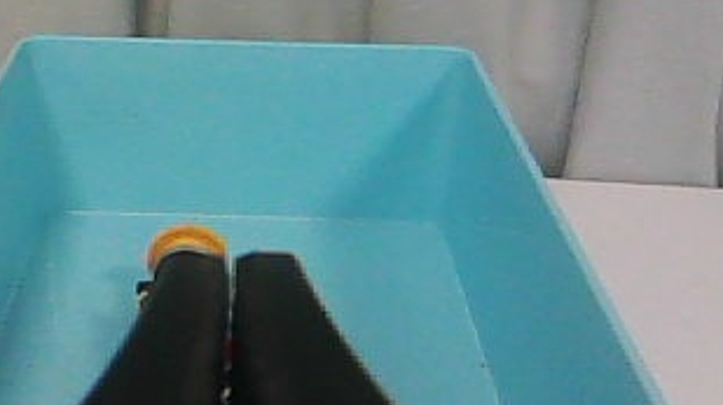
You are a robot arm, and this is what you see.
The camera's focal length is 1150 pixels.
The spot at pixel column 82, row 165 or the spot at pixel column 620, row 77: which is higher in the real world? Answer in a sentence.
The one that's higher is the spot at pixel column 620, row 77.

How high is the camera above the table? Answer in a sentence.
The camera is 31 centimeters above the table.

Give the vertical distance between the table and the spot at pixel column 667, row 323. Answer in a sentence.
The spot at pixel column 667, row 323 is 0 centimeters above the table.

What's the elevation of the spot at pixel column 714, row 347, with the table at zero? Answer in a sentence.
Measured up from the table, the spot at pixel column 714, row 347 is at 0 centimeters.

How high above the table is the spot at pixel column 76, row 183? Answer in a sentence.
Relative to the table, the height of the spot at pixel column 76, row 183 is 2 centimeters.

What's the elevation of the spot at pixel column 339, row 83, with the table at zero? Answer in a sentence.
Measured up from the table, the spot at pixel column 339, row 83 is at 8 centimeters.

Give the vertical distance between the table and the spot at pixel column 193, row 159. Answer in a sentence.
Relative to the table, the height of the spot at pixel column 193, row 159 is 4 centimeters.

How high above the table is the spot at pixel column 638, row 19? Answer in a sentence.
The spot at pixel column 638, row 19 is 11 centimeters above the table.

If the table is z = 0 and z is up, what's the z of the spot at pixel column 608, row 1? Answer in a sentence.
Relative to the table, the height of the spot at pixel column 608, row 1 is 11 centimeters.

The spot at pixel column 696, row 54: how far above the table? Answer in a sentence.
The spot at pixel column 696, row 54 is 9 centimeters above the table.

